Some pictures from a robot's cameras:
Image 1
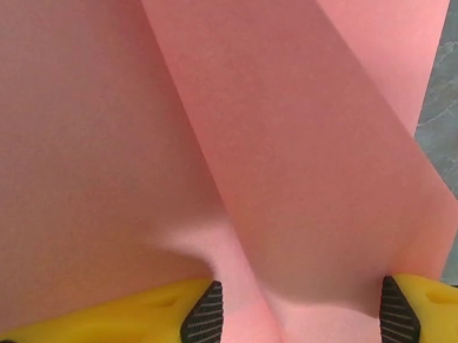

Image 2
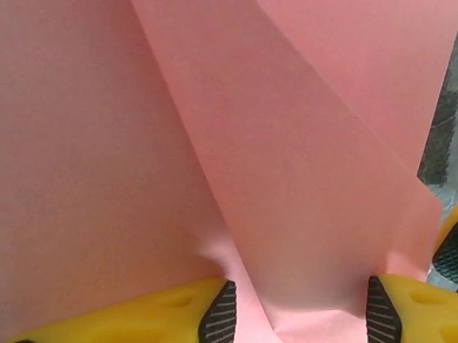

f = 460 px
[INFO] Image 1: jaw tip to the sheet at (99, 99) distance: 2.2 inches.
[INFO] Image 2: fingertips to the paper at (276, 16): 0.2 inches left, 2.2 inches up, 0.3 inches forward.
